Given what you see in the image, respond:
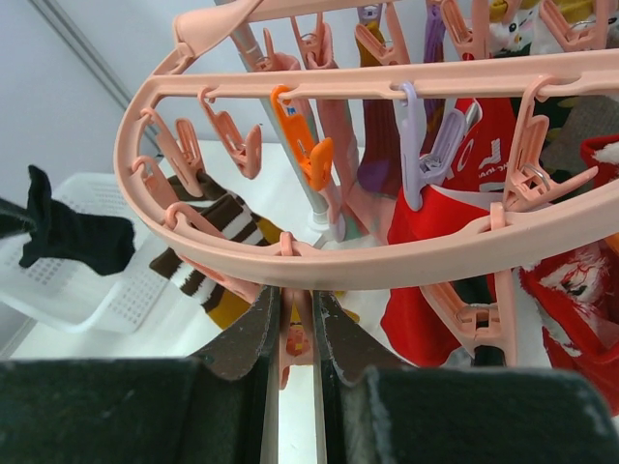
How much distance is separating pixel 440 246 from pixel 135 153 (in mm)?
162

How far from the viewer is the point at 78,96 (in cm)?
79.2

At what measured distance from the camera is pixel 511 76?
0.470 ft

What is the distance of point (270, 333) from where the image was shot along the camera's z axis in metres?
0.092

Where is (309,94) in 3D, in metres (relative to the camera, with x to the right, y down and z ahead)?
(0.000, -0.069, 0.184)

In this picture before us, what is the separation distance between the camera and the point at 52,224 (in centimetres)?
34.4

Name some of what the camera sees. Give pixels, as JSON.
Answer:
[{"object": "pink clip", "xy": [295, 338]}]

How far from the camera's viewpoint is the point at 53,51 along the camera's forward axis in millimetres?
737

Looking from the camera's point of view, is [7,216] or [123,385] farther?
[7,216]

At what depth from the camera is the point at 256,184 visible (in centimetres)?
69.9

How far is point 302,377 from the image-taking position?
0.458 m

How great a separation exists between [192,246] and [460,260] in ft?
0.320

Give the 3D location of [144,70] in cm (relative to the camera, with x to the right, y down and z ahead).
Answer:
(-33.3, -33.4, 75.9)

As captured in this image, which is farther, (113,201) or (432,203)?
(113,201)

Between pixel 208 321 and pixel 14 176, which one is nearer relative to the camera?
pixel 208 321

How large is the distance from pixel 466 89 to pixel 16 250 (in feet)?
2.721

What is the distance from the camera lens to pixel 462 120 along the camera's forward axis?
7.30 inches

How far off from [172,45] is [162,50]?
0.035 meters
